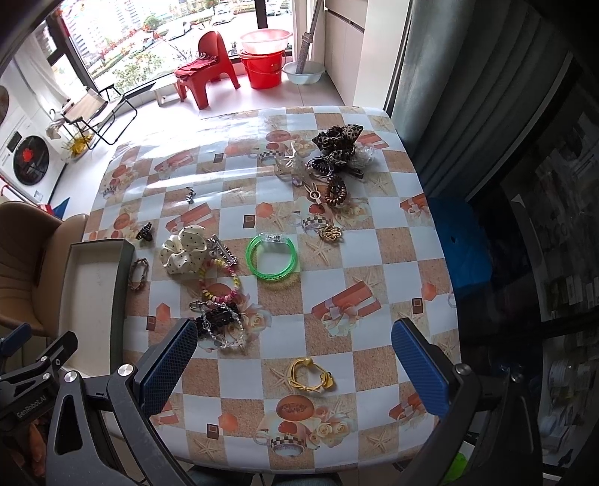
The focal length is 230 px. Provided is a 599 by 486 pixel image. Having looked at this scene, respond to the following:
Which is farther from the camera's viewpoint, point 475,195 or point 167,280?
point 475,195

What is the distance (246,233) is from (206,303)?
0.436 feet

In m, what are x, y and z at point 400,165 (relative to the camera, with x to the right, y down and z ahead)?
(0.227, -0.190, 0.424)

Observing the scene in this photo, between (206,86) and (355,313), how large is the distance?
2.164 meters

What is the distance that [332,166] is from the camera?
401 millimetres

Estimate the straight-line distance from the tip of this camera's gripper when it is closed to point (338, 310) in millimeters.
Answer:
216

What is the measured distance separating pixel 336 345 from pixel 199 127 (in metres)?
0.566

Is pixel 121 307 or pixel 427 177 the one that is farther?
pixel 427 177

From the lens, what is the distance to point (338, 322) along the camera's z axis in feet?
1.061

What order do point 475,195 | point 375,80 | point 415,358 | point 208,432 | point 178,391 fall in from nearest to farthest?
point 415,358 → point 208,432 → point 178,391 → point 375,80 → point 475,195

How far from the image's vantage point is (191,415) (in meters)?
0.270

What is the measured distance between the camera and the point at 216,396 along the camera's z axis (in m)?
0.286

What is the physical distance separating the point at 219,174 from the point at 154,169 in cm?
18.5

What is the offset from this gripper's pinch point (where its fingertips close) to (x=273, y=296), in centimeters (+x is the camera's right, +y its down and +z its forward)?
(-3.1, 2.5, 21.1)

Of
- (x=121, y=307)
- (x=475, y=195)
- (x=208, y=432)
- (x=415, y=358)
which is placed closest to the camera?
(x=415, y=358)

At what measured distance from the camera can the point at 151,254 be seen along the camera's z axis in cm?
37.2

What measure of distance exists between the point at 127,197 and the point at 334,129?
0.486 m

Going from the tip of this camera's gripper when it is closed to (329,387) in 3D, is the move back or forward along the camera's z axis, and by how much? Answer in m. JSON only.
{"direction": "forward", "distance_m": 0.153}

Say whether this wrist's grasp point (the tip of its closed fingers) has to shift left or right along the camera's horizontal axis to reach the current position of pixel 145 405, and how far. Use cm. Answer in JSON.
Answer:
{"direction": "left", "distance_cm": 5.5}

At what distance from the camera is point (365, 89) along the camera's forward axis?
1.966ft

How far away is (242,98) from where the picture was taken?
1.406 m

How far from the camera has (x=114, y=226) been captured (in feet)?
1.311

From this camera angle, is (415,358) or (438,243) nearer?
(415,358)

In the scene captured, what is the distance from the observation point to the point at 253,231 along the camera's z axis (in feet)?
1.244

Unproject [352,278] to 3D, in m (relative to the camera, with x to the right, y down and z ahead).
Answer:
(0.091, 0.036, 0.346)

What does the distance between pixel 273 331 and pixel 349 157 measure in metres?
0.329

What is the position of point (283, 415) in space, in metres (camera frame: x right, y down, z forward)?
(-0.014, 0.230, 0.272)
